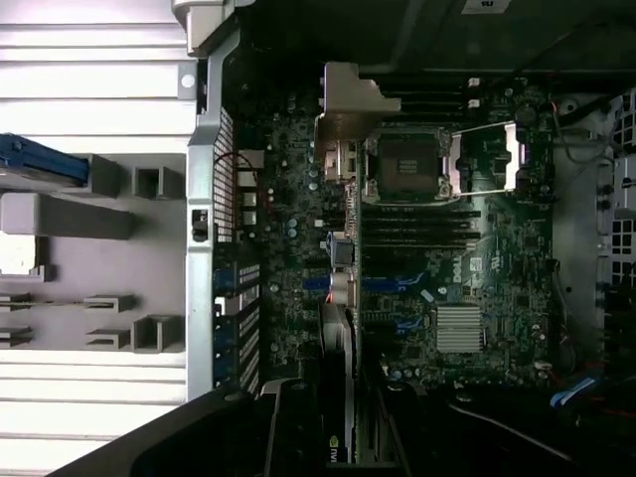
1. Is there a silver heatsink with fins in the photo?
Yes, there is a silver finned heatsink.
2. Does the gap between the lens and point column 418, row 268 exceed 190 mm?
yes
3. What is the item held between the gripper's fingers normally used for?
Processing computer graphics
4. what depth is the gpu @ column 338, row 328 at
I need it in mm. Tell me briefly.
147 mm.
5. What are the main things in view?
Computer case, circuit board, graphics card, grey fixture, gripper
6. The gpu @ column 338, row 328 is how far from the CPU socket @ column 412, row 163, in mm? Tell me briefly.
I'd say 275 mm.
